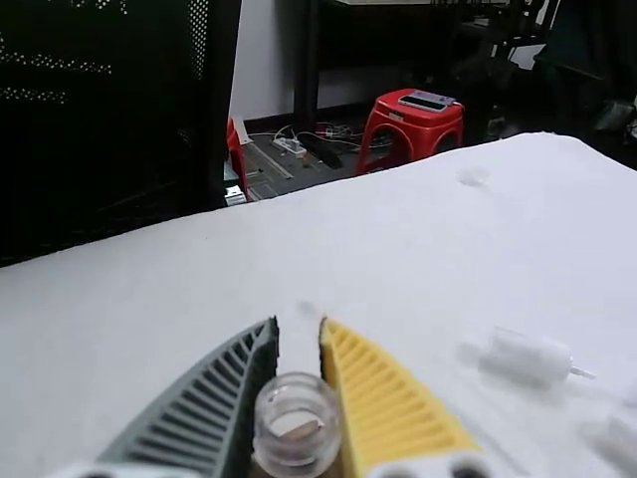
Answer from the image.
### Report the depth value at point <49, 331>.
Its depth is about 25.0 cm.

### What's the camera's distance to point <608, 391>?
Close to 24.4 cm.

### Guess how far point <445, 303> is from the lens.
29.1 cm from the camera.

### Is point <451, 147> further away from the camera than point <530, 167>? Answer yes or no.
yes

